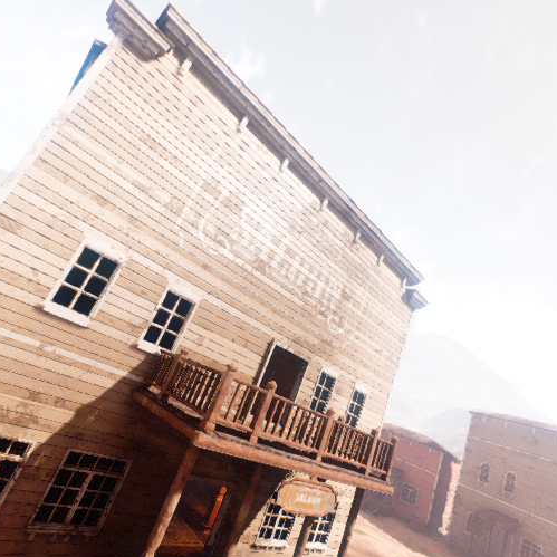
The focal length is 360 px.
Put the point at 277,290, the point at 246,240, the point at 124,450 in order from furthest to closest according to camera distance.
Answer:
1. the point at 277,290
2. the point at 246,240
3. the point at 124,450

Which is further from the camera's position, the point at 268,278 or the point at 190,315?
the point at 268,278

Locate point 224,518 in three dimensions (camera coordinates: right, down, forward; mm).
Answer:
(-1411, 6413, 9499)

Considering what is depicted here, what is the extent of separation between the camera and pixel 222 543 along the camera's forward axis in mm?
9599

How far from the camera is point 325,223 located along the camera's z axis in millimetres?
12170

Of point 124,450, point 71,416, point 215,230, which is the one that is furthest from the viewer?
point 215,230

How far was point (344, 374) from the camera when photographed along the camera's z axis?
12745 millimetres

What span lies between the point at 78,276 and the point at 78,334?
1377 millimetres

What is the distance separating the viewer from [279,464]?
261 inches

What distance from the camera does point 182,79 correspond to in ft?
29.5

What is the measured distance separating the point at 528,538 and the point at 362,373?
23471 mm

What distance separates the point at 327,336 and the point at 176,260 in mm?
5884

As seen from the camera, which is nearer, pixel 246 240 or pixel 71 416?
pixel 71 416

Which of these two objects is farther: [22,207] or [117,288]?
[117,288]

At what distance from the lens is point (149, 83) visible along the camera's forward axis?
8.49m

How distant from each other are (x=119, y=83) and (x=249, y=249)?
191 inches

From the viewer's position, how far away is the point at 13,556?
6.83 m

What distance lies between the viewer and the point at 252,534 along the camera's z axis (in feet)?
33.4

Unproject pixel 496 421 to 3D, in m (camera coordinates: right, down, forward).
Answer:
(18.72, 12.27, 29.64)

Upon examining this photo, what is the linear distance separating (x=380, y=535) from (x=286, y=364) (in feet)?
66.3

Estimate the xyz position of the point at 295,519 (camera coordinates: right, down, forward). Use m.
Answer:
(0.55, 7.65, 11.17)

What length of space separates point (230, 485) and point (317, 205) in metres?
8.73

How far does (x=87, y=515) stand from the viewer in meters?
7.64
